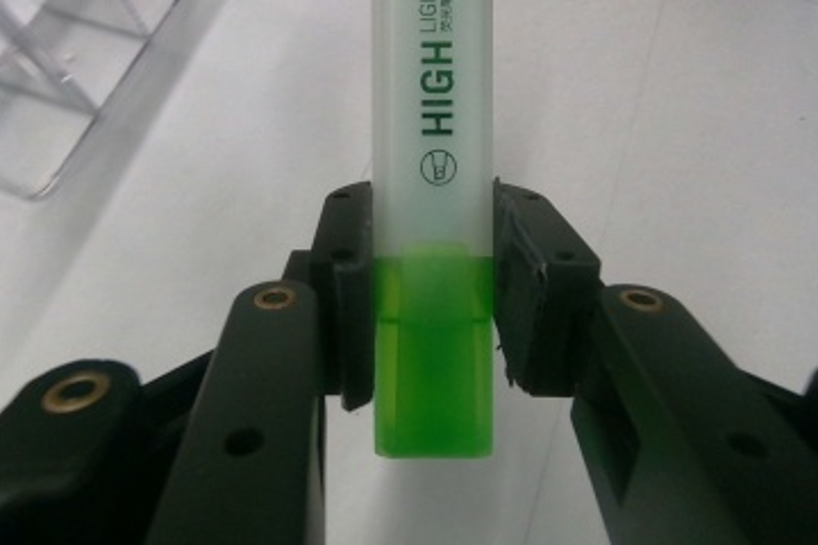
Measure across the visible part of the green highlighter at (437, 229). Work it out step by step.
True span ≈ 2.2 cm
Edge pixels: (373, 229), (491, 229)
Apparent span = 491 − 373 = 118 px
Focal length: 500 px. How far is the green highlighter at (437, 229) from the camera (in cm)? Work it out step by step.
Depth = focal length × true span / apparent span = 500 × 2.2 / 118 = 9.3 cm
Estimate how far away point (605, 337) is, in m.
0.075
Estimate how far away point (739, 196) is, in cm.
18.4
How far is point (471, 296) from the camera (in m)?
0.088
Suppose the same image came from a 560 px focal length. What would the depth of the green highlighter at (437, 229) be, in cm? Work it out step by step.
Depth = focal length × true span / apparent span = 560 × 2.2 / 118 = 10.4 cm
